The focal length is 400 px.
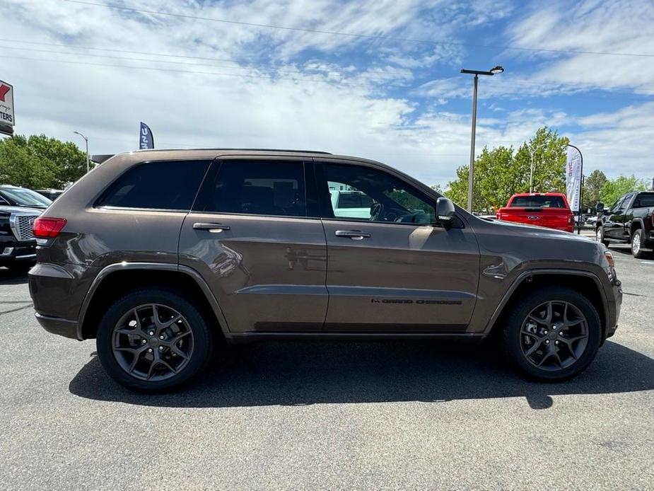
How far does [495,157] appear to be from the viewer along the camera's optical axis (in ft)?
149

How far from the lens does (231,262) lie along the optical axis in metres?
2.98

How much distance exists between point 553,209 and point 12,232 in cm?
1255

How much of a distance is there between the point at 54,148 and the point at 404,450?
68.9 m

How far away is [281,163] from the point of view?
3275 mm

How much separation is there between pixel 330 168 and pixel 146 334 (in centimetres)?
193

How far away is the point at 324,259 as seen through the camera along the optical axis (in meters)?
3.03

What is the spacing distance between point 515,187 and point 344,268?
43.2 m

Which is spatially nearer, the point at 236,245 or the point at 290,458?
the point at 290,458

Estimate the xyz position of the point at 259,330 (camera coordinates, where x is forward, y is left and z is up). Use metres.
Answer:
(3.10, 0.52, -0.65)

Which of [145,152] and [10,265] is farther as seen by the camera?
[10,265]

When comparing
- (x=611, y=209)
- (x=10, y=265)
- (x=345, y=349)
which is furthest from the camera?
(x=611, y=209)

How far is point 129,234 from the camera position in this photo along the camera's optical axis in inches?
117

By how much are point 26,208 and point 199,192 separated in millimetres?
7210

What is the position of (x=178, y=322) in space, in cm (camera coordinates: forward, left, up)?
(308, 114, -59)

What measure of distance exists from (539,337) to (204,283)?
270 centimetres

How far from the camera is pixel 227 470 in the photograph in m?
2.21

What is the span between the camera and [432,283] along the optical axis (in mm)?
3125

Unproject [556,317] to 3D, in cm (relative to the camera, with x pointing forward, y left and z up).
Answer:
(336, -191, -60)

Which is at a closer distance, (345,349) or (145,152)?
(145,152)

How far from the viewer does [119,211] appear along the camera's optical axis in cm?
303

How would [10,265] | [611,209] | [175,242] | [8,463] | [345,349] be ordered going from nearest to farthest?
[8,463], [175,242], [345,349], [10,265], [611,209]

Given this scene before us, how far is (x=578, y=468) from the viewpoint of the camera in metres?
2.25
